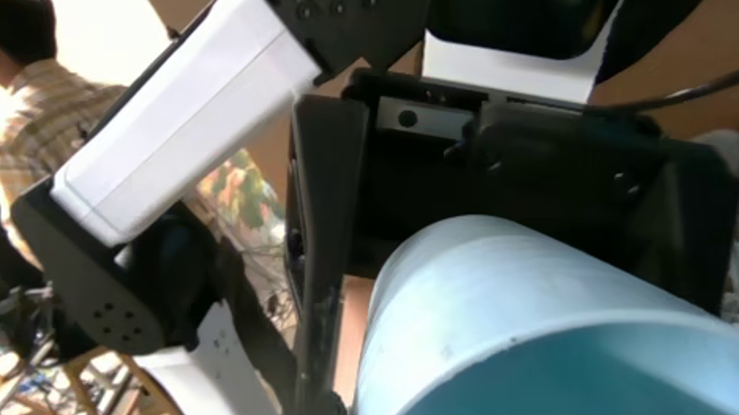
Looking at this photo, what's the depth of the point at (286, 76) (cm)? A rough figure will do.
~23 cm.
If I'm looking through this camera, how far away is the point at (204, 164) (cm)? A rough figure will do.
~27 cm.
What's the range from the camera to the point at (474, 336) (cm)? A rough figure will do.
~7 cm.
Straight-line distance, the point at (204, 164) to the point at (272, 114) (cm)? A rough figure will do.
~5 cm.
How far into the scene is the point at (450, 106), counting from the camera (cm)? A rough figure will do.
~16 cm.
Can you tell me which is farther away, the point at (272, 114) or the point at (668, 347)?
The point at (272, 114).
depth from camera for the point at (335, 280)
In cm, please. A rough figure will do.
~12 cm.
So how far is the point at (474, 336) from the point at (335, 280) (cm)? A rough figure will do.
~5 cm.
